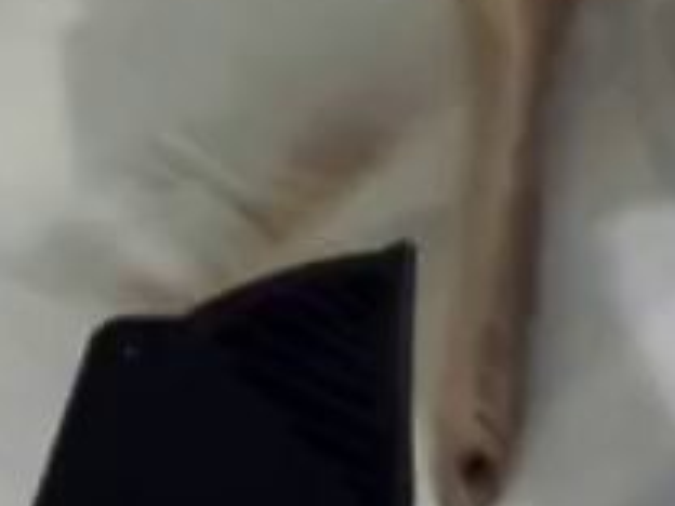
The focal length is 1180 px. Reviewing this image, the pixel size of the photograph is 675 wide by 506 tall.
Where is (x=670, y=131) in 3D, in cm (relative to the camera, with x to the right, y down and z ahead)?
(8.6, -3.1, 29.8)

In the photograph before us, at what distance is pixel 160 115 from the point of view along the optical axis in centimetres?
27.6

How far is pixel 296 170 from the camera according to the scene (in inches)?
11.32

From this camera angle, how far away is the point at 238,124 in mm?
280

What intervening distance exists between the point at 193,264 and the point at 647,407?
13.7 centimetres

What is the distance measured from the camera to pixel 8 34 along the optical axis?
26.4cm

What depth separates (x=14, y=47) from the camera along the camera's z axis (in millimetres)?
265

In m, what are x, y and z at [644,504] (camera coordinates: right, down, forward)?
(0.092, 0.075, 0.351)

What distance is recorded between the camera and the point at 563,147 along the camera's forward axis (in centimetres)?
29.6

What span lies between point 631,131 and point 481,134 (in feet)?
0.14

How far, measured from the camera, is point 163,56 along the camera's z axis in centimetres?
27.1

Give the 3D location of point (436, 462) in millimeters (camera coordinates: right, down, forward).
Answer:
(27, 57, 324)

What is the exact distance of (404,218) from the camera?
29.7cm

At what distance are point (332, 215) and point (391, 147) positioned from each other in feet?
0.07

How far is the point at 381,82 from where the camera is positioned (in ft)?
0.92
